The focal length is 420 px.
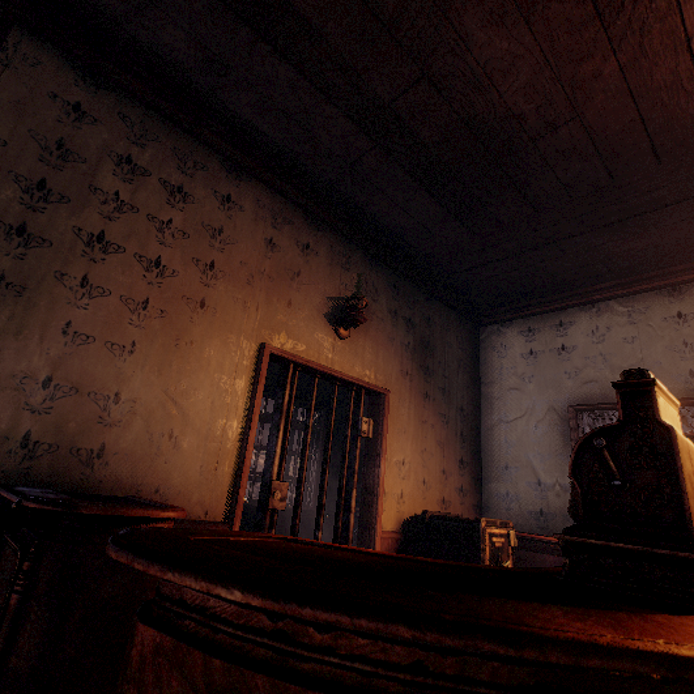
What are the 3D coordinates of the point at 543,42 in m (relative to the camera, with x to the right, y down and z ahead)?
(1.25, -1.94, 2.64)

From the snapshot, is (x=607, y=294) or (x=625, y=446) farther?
(x=607, y=294)

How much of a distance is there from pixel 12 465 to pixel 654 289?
6.15m

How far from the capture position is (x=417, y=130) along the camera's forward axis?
3351 millimetres

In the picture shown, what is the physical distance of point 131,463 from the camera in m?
2.65

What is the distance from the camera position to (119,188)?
2.86 meters

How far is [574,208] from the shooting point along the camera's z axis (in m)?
4.07

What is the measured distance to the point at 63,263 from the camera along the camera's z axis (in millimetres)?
2540

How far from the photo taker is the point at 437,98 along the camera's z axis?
3.07 metres

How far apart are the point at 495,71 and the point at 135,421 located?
339 cm

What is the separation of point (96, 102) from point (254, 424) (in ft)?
8.52

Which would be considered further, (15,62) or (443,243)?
(443,243)

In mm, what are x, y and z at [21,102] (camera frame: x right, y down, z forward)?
(-2053, -1542, 2504)

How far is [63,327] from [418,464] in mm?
3723

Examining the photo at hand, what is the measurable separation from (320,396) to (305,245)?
3.04 meters

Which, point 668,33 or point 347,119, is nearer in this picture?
point 668,33

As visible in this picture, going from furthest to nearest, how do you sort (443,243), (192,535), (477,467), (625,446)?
(477,467)
(443,243)
(625,446)
(192,535)

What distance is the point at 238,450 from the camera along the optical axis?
3213mm

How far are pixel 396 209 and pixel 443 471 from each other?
3088 millimetres

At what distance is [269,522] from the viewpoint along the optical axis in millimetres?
3387

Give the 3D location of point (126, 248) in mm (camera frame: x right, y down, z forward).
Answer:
(-1540, -684, 2832)

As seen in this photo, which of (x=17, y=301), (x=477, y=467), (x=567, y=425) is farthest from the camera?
(x=477, y=467)

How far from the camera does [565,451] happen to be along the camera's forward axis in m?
5.13
